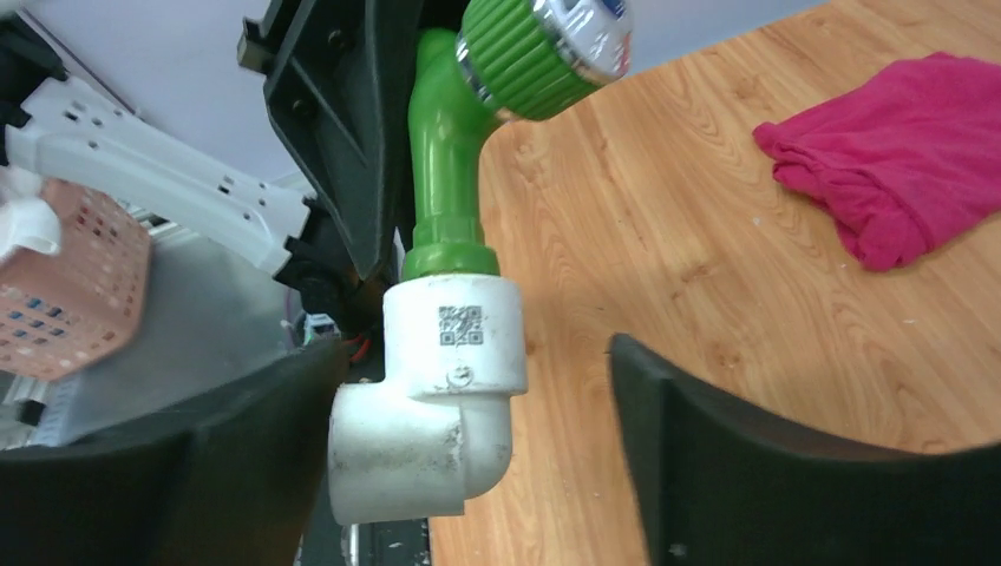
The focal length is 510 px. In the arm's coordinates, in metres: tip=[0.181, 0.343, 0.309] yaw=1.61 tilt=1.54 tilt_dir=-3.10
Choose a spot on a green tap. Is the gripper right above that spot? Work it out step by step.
Green tap: at (446, 177)
Where the gripper would land: (596, 544)
Error right in the image ≈ 0.001 m
Error up in the image ≈ 0.033 m
Image right, in the arm's axes = (cos(yaw), sin(yaw)) = (cos(1.61), sin(1.61)) = (-0.039, 0.999)
Image up, in the arm's axes = (-sin(yaw), cos(yaw)) = (-0.999, -0.039)
Move = error right × image right + error up × image up = 0.001 × (-0.039, 0.999) + 0.033 × (-0.999, -0.039) = (-0.033, 0.000) m
Goal = tip + move = (0.181, 0.343) + (-0.033, 0.000) = (0.148, 0.343) m
Length of the move = √((-0.033)² + 0.000²) = 0.033 m
Lined up (within 0.02 m)? 0.033 ≥ 0.02, so no
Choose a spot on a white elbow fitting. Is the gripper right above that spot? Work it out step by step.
White elbow fitting: at (443, 389)
Where the gripper would land: (596, 544)
Error right in the image ≈ 0.000 m
Error up in the image ≈ -0.025 m (measured parallel to the ground, though from here the point appears above the landing spot)
Image right, in the arm's axes = (cos(yaw), sin(yaw)) = (cos(1.61), sin(1.61)) = (-0.039, 0.999)
Image up, in the arm's axes = (-sin(yaw), cos(yaw)) = (-0.999, -0.039)
Move = error right × image right + error up × image up = 0.000 × (-0.039, 0.999) + (-0.025) × (-0.999, -0.039) = (0.025, 0.001) m
Goal = tip + move = (0.181, 0.343) + (0.025, 0.001) = (0.206, 0.344) m
Length of the move = √(0.025² + 0.001²) = 0.025 m
Lined up (within 0.02 m)? 0.025 ≥ 0.02, so no
